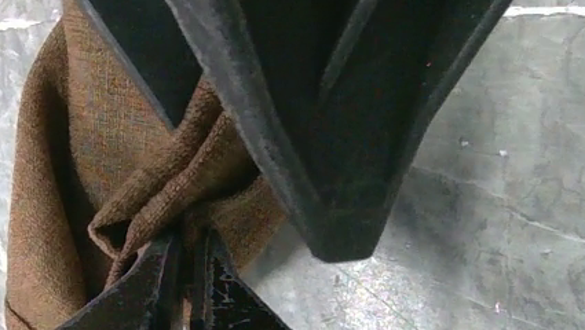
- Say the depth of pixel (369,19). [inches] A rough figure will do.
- 3 inches
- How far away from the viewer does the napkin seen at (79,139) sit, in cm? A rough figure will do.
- 19 centimeters
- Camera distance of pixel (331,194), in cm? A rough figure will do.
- 10 centimeters
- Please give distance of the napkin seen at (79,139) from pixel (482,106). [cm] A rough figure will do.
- 12 centimeters
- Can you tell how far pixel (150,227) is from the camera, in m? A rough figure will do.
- 0.14 meters
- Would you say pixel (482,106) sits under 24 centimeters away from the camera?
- yes
